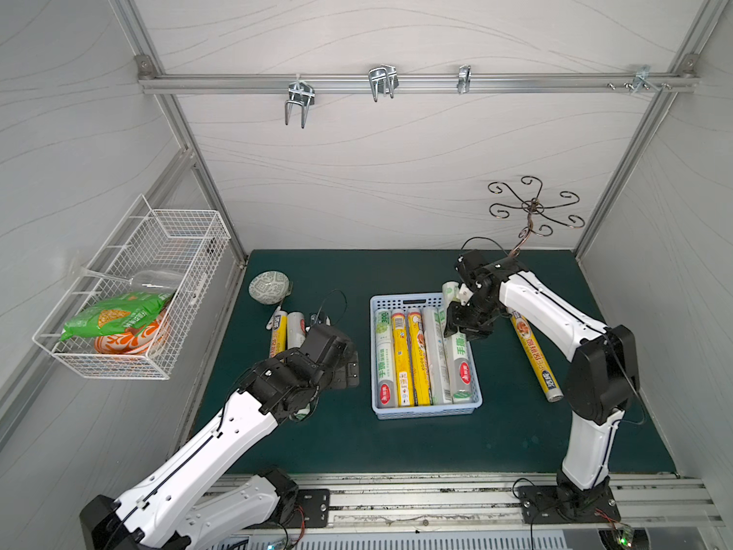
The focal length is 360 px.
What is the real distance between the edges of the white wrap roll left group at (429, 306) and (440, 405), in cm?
28.3
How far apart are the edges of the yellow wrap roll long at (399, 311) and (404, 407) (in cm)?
27.6
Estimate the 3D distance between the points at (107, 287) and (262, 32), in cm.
61.2
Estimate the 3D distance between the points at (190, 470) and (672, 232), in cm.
108.2
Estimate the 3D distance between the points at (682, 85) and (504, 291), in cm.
66.9
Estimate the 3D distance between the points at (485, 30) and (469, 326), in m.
0.640
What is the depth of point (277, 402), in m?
0.477
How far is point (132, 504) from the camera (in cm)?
39.4
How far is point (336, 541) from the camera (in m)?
0.711
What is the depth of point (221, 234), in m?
0.793
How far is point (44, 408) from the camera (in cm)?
59.5
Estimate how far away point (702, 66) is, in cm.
78.3
